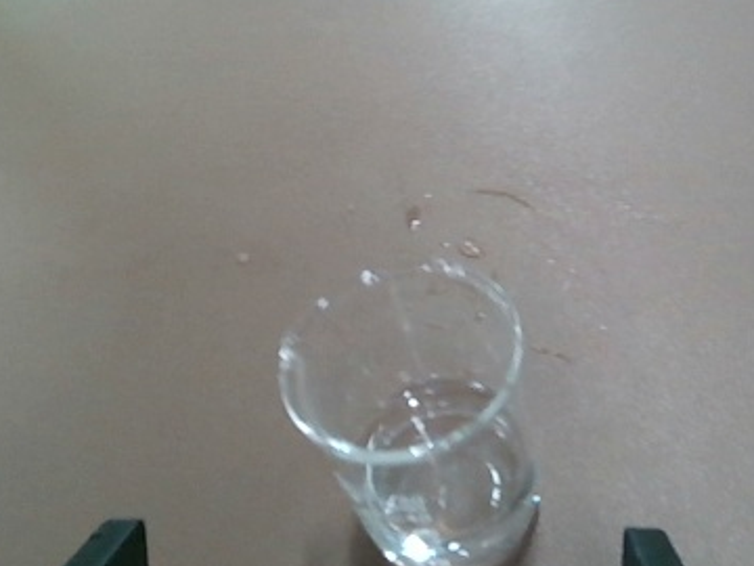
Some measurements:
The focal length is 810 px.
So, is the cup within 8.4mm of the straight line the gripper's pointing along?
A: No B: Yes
A: No
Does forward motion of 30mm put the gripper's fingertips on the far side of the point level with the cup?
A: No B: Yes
A: No
